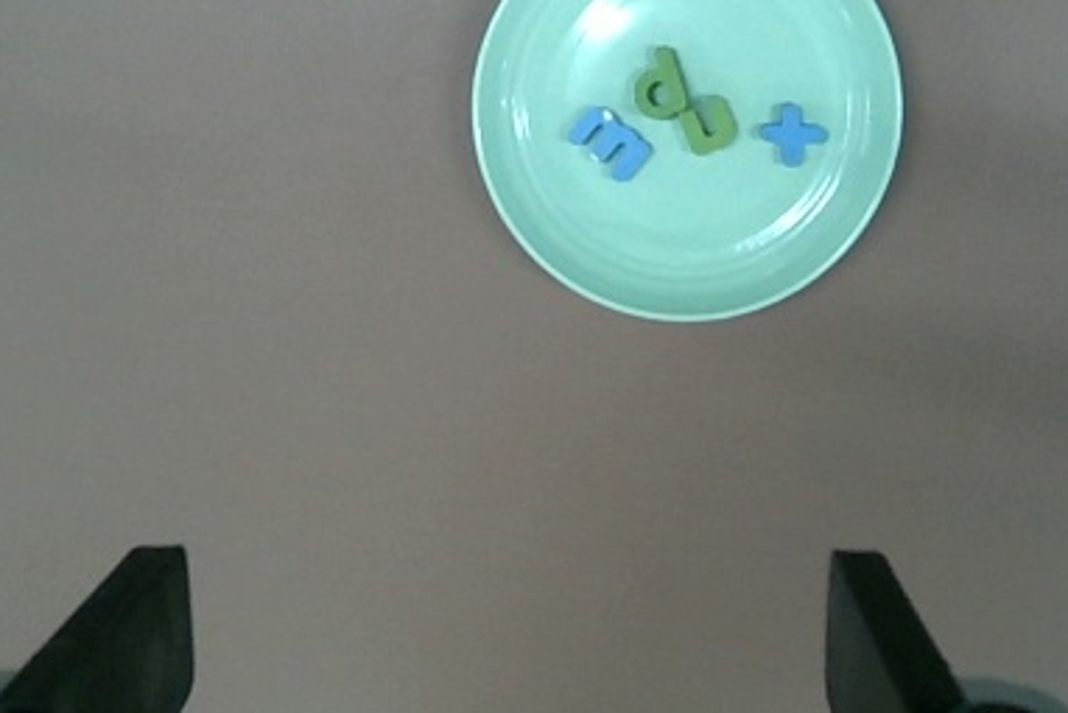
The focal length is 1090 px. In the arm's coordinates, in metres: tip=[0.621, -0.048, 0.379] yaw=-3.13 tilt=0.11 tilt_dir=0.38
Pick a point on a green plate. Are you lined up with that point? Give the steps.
Green plate: at (596, 247)
Where the gripper would land: (632, 230)
Gap right in the image ≈ -0.018 m
Gap up in the image ≈ -0.008 m
Image right, in the arm's axes = (cos(yaw), sin(yaw)) = (cos(-3.13), sin(-3.13)) = (-1.000, -0.012)
Image up, in the arm's axes = (-sin(yaw), cos(yaw)) = (0.012, -1.000)
Move = gap right · image right + gap up · image up = -0.018 · (-1.000, -0.012) + (-0.008) · (0.012, -1.000) = (0.018, 0.008) m
New position = tip + move = (0.621, -0.048) + (0.018, 0.008) = (0.639, -0.040) m
Length of the move = √(0.018² + 0.008²) = 0.01970 m
Lined up (within 0.02 m)? 0.01970 < 0.02, so yes
